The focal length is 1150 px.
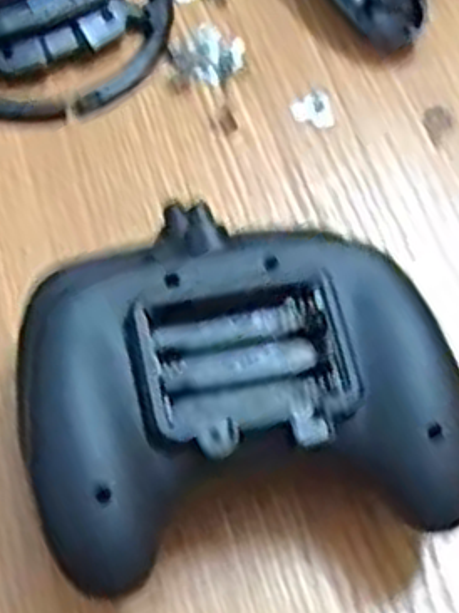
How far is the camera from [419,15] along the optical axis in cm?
43.9

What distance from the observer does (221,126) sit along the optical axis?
422 mm

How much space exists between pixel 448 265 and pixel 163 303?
0.12 metres

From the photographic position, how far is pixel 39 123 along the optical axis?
41.8 centimetres

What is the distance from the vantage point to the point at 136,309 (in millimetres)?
317

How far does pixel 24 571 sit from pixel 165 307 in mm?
91

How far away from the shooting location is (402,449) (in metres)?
0.32

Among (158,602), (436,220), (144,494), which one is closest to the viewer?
(144,494)

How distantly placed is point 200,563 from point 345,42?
0.21 meters

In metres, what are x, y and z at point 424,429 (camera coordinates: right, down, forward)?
(0.053, 0.033, 0.320)

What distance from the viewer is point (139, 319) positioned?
1.041 ft

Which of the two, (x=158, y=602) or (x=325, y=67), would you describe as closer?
(x=158, y=602)

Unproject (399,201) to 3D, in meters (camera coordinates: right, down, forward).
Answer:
(0.060, -0.037, 0.411)

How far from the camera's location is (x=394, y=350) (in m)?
0.32

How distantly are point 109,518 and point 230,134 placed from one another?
171 millimetres

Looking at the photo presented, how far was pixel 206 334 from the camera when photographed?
1.070 ft

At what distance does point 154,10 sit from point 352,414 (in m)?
0.20

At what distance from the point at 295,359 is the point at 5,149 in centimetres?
14.9

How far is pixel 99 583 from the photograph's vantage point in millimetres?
304

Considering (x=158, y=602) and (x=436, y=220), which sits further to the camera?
(x=436, y=220)

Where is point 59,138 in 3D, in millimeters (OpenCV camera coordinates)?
(-62, -62, 416)

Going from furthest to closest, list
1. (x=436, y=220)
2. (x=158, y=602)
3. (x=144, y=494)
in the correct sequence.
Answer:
(x=436, y=220)
(x=158, y=602)
(x=144, y=494)
